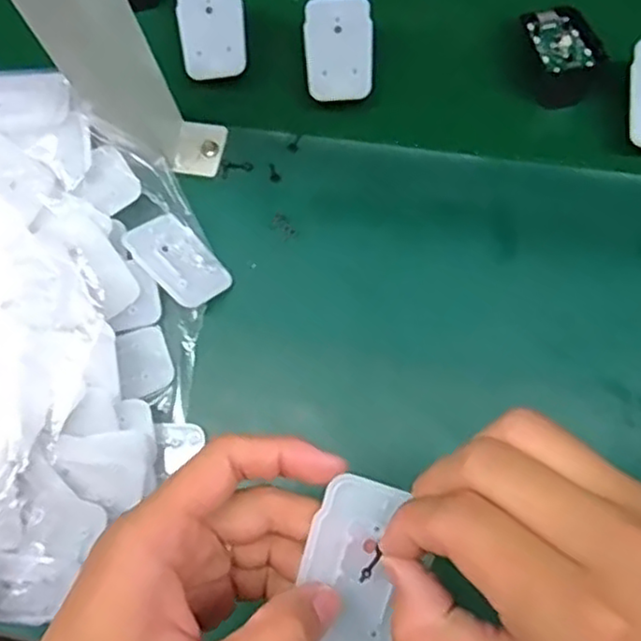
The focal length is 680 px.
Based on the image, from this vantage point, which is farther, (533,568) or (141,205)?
(141,205)

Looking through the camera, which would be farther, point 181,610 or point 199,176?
point 199,176

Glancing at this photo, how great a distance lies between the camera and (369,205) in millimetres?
448

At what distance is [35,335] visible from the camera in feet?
1.256

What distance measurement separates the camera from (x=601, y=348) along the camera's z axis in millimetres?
413

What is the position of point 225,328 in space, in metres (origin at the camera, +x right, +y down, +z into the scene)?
(-0.061, 0.005, 0.441)

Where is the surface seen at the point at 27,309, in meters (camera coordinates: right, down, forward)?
(-0.166, -0.006, 0.386)

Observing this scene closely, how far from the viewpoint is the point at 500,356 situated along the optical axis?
16.26 inches

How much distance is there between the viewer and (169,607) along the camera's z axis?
0.723ft

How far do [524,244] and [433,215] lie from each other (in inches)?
2.33

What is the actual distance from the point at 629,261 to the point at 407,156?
0.154 meters

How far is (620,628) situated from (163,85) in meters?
0.393

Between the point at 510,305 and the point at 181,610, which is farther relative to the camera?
the point at 510,305

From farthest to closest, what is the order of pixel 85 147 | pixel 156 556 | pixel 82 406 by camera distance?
pixel 85 147 > pixel 82 406 > pixel 156 556

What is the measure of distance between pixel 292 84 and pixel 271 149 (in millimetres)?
60

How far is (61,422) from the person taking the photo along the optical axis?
386mm

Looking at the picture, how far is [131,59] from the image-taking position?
0.411 metres

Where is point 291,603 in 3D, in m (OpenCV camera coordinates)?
(-0.009, 0.092, 0.223)

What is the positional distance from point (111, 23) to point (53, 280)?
149 millimetres

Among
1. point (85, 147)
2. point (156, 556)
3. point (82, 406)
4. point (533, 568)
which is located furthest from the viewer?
point (85, 147)

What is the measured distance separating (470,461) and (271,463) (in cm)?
7.3

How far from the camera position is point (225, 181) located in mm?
468

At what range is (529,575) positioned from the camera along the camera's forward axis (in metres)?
0.181
